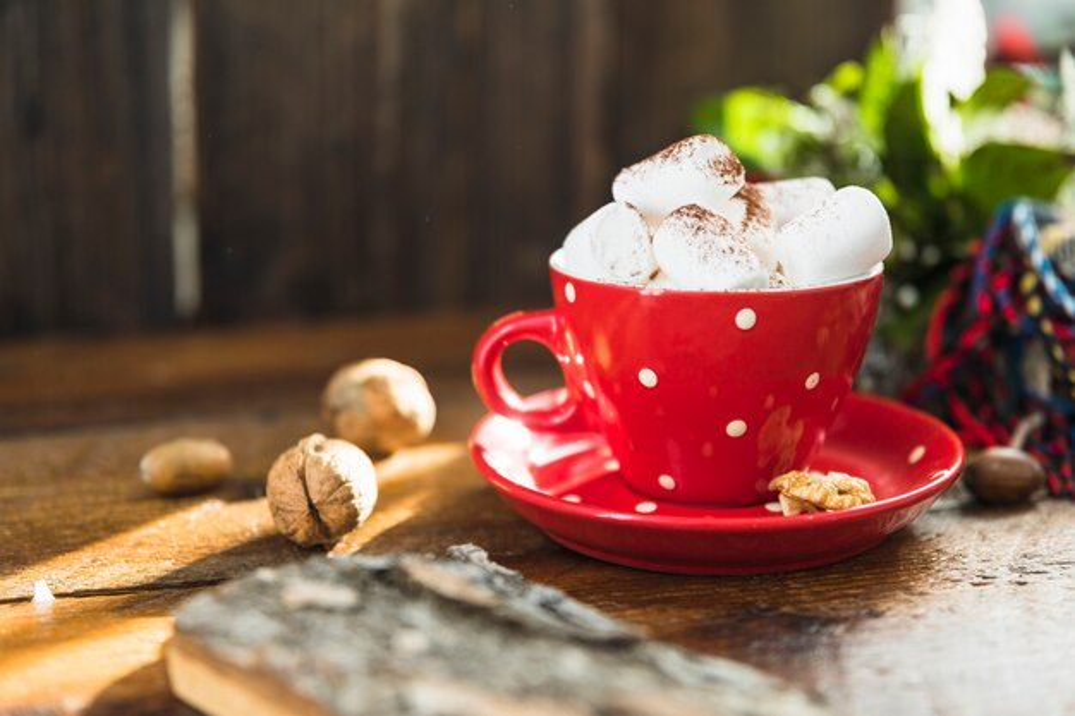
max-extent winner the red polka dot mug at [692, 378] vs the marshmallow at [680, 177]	the red polka dot mug
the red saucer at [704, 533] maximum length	13.7 cm
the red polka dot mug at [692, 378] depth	56.1 cm
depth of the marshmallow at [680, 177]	56.5 cm
